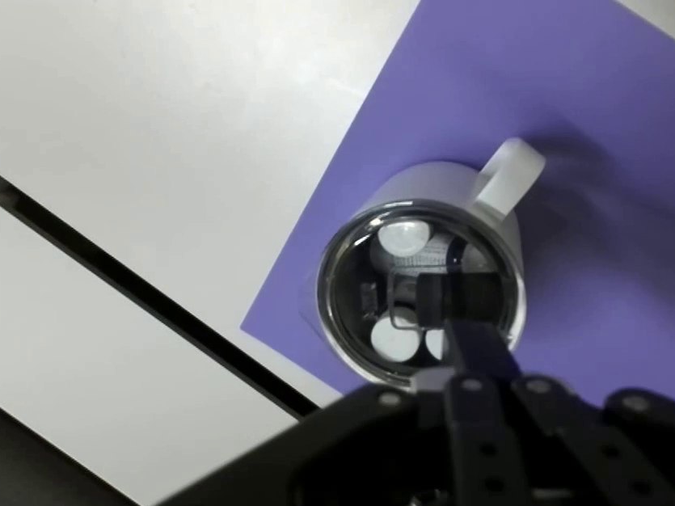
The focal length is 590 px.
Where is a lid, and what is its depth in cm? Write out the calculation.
Position in the image: (418, 265)
Edge pixels: (321, 324), (508, 252)
Apparent size = √((508 − 321)² + (324 − 252)²) = 200 px
True size ≈ 8.4 cm
Distance = focal length × true size ÷ apparent size = 590 × 8.4 ÷ 200 = 24.8 cm
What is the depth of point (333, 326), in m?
0.256
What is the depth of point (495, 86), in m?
0.297
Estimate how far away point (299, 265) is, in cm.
35.6
